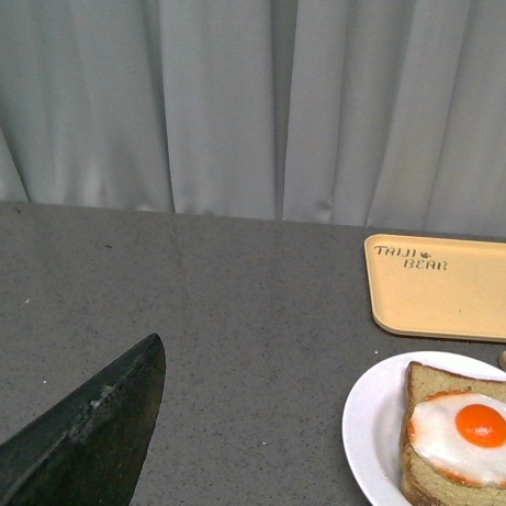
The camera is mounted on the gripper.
[INFO] move to the slice in tool frame: 9.3 centimetres right, 22.5 centimetres down and 10.1 centimetres forward.
[INFO] depth of the plate seen at (374, 408): 39.7 centimetres.
[INFO] left/right shift for the plate seen at (374, 408): 5.4 centimetres right.
